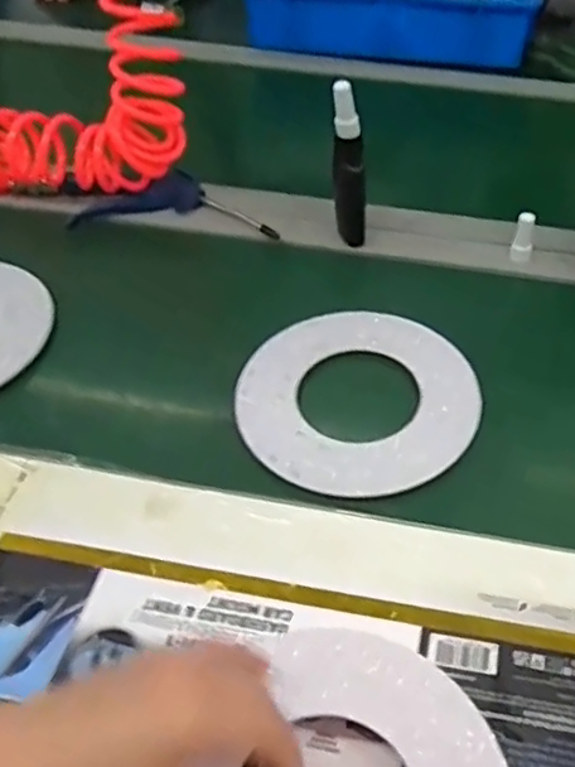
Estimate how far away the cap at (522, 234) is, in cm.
71.0
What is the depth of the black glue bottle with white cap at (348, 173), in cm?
67.8
